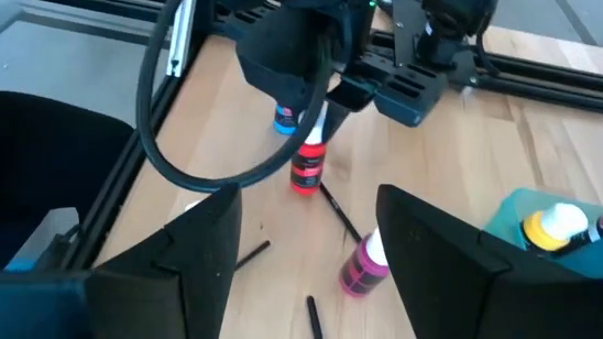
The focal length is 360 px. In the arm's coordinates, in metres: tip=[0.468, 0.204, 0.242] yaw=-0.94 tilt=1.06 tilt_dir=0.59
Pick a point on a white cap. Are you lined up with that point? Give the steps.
White cap: at (563, 218)
Going straight down, the gripper lands: below the picture
Error right in the picture ≈ 0.247 m
Error up in the picture ≈ 0.087 m
Picture right, in the arm's axes = (cos(yaw), sin(yaw)) = (cos(-0.94), sin(-0.94)) = (0.590, -0.808)
Picture up, in the arm's axes = (-sin(yaw), cos(yaw)) = (0.808, 0.590)
Move = error right × picture right + error up × picture up = 0.247 × (0.590, -0.808) + 0.087 × (0.808, 0.590) = (0.216, -0.148) m
Goal = tip + move = (0.468, 0.204) + (0.216, -0.148) = (0.684, 0.056) m
Length of the move = √(0.216² + (-0.148)²) = 0.262 m
Lined up (within 0.02 m)? 0.262 ≥ 0.02, so no
